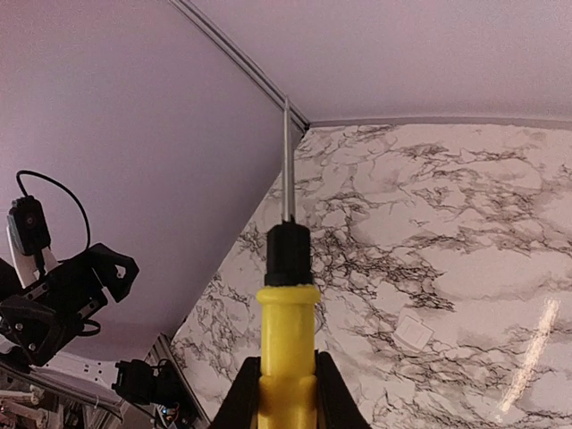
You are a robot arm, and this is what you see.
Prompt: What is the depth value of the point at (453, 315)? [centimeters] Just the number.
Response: 33.0

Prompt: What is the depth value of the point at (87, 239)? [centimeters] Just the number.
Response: 63.0

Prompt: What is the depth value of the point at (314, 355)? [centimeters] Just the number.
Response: 8.2

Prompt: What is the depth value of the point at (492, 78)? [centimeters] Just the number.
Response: 38.3

